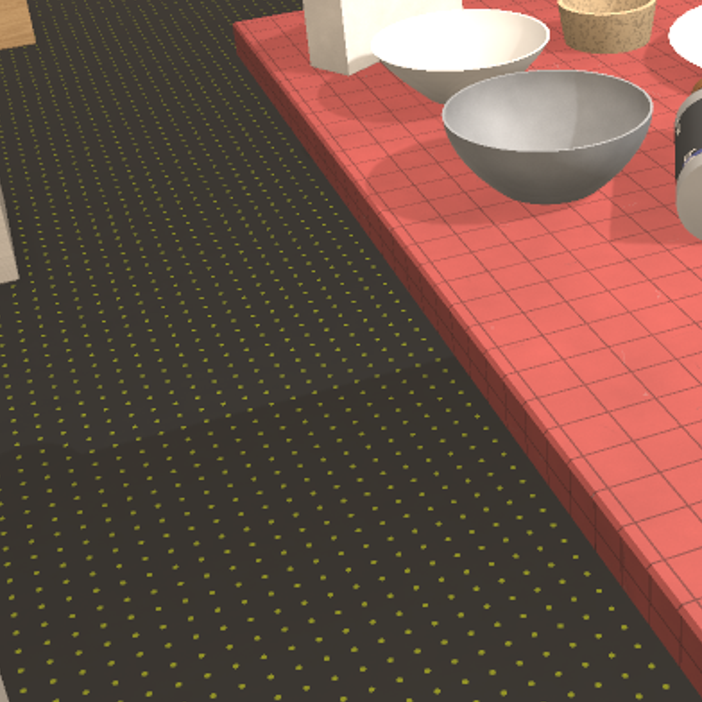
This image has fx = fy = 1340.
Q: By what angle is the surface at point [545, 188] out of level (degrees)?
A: 52°
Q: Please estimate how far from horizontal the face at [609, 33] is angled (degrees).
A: 81°
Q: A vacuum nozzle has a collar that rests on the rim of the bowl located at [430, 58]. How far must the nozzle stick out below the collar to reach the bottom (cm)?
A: 3.6 cm
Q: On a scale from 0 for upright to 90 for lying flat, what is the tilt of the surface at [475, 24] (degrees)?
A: 38°
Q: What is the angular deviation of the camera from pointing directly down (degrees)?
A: 58°
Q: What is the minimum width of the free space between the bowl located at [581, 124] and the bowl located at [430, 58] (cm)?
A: 3.8 cm
